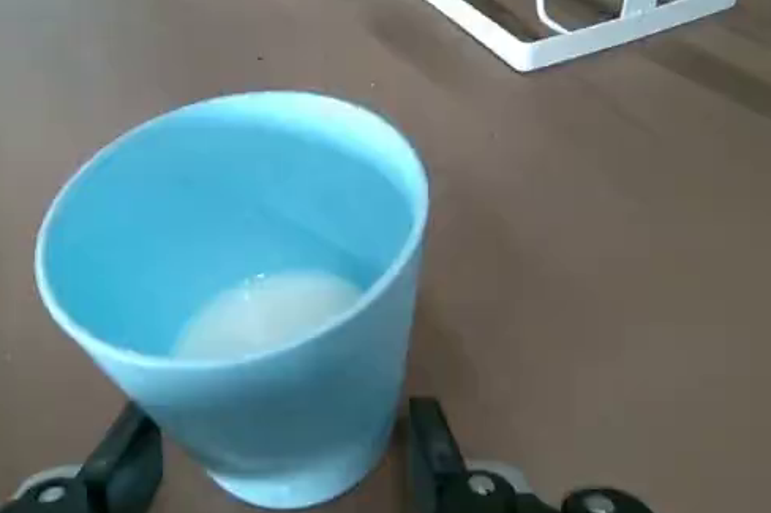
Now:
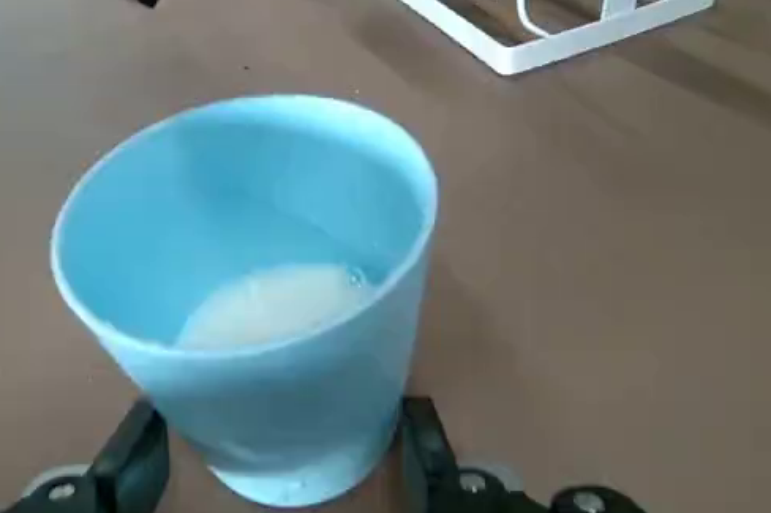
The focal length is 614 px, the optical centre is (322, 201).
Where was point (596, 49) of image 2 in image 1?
[616, 47]
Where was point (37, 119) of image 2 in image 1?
[49, 105]
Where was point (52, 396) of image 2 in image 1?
[62, 383]
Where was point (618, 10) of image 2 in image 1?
[639, 8]
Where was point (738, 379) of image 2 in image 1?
[756, 384]
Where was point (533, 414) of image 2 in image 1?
[546, 414]
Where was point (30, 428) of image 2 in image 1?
[40, 414]
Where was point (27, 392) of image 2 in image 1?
[37, 378]
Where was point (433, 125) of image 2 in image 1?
[448, 120]
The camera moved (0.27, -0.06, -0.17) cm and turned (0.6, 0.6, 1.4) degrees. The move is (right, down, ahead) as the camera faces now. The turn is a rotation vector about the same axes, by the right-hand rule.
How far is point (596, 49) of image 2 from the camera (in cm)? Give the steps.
Match in image 1: (616, 47)
Lens distortion: small
With the camera's turn undone = (616, 47) rotated by (-0.6, -0.6, -1.4) degrees = (604, 48)
Parallax in x = 604 - 596 = 8 px, too small to triangulate
Depth ≈ 30.2 cm
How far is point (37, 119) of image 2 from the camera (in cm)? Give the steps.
Match in image 1: (49, 105)
Lens distortion: small
With the camera's turn undone = (49, 105) rotated by (-0.6, -0.6, -1.4) degrees = (39, 118)
Parallax in x = 39 - 37 = 2 px, too small to triangulate
Depth ≈ 33.0 cm
